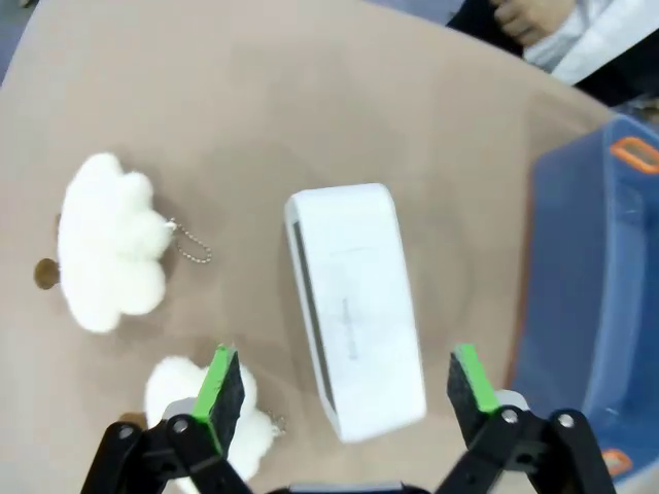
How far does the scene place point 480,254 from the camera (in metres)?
0.269

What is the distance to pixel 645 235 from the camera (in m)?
0.298

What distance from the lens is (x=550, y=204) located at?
0.811ft

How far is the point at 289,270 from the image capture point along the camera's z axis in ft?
0.784

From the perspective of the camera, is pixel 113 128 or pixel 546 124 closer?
pixel 113 128

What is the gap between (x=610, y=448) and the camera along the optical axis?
0.237 meters

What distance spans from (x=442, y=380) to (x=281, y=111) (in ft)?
0.737

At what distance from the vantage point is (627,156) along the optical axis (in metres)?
0.243

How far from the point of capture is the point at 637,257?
0.297 meters

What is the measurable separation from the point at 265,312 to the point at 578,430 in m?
0.192

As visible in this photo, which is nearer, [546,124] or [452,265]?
[452,265]

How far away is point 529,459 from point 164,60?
29.9cm

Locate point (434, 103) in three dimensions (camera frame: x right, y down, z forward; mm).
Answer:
(81, -116, 267)

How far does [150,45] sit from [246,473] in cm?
30.0

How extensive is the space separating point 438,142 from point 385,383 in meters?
0.181

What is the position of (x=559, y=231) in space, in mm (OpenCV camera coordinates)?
(166, -16, 234)

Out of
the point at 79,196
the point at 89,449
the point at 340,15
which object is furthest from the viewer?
the point at 340,15

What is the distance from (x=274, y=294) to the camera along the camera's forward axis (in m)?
0.236

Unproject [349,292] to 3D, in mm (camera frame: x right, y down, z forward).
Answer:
(10, 19, 177)

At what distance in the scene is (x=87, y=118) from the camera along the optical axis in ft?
0.697

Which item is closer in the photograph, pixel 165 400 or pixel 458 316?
pixel 165 400

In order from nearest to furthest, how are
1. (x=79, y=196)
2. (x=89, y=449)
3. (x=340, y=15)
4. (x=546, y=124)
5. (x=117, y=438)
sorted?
1. (x=117, y=438)
2. (x=79, y=196)
3. (x=89, y=449)
4. (x=340, y=15)
5. (x=546, y=124)

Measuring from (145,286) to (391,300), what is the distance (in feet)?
0.434
